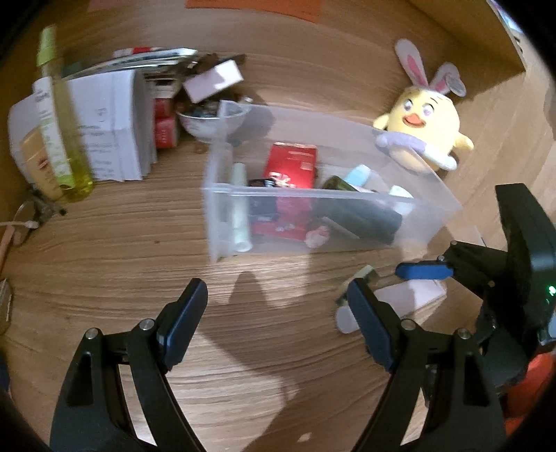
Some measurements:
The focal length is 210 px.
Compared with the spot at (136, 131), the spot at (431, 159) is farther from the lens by 0.110 m.
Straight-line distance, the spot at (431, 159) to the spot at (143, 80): 0.420 m.
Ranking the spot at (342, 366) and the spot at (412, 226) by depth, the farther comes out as the spot at (412, 226).
